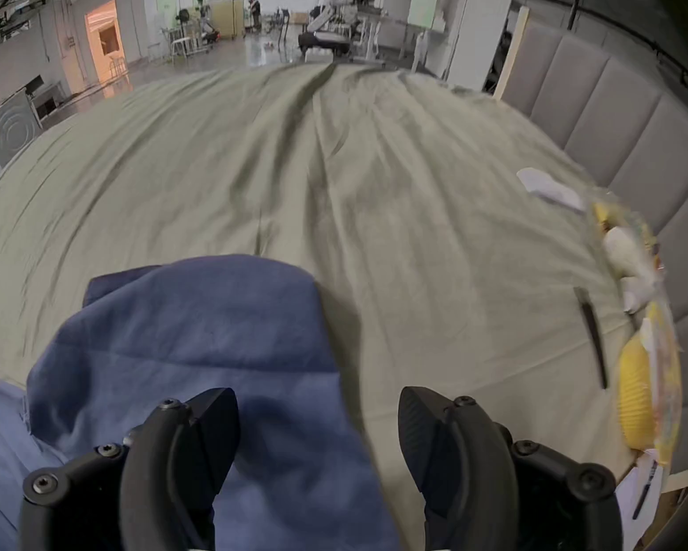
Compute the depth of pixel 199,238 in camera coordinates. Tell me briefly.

Roughly 16 cm.

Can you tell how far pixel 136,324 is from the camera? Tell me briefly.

About 15 cm from the camera.

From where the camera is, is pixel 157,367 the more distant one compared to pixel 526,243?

no

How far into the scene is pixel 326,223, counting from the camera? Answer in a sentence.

It's about 18 cm away.

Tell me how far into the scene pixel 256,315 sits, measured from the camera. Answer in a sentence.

I'd say 14 cm.

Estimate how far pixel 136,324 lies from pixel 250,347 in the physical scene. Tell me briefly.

About 10 cm apart.

